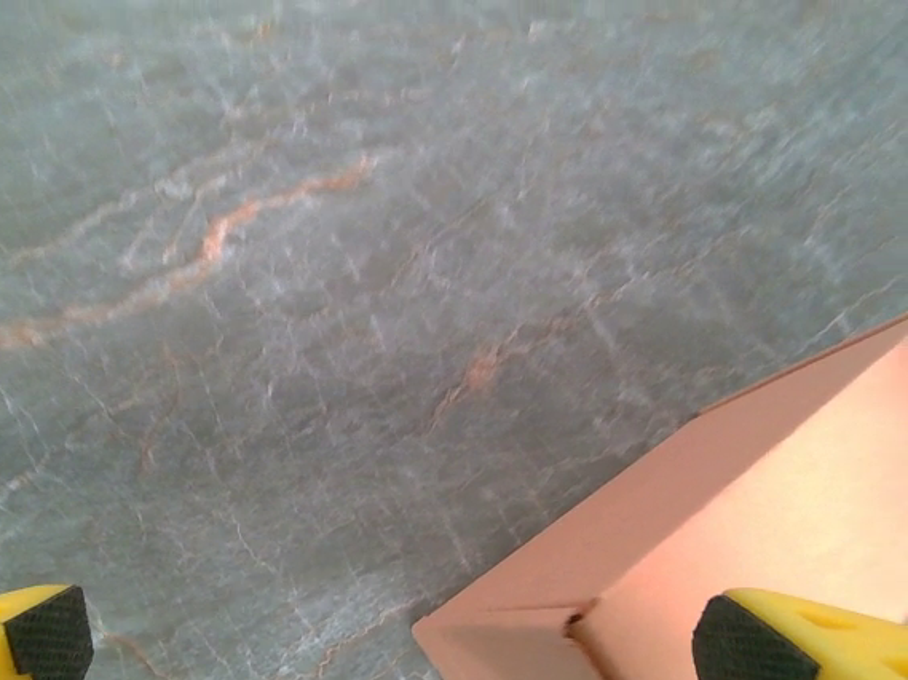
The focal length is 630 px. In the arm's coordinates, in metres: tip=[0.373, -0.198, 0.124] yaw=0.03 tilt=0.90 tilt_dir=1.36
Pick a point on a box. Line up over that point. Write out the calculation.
Box: at (777, 494)
Going straight down, the gripper lands at: (299, 640)
Offset right in the image ≈ 0.086 m
Offset up in the image ≈ 0.025 m
Image right, in the arm's axes = (cos(yaw), sin(yaw)) = (cos(0.03), sin(0.03)) = (1.000, 0.030)
Image up, in the arm's axes = (-sin(yaw), cos(yaw)) = (-0.030, 1.000)
Move = offset right × image right + offset up × image up = 0.086 × (1.000, 0.030) + 0.025 × (-0.030, 1.000) = (0.085, 0.028) m
Target = tip + move = (0.373, -0.198) + (0.085, 0.028) = (0.458, -0.170) m
Length of the move = √(0.085² + 0.028²) = 0.089 m
Already lined up (within 0.02 m)? 0.089 ≥ 0.02, so no
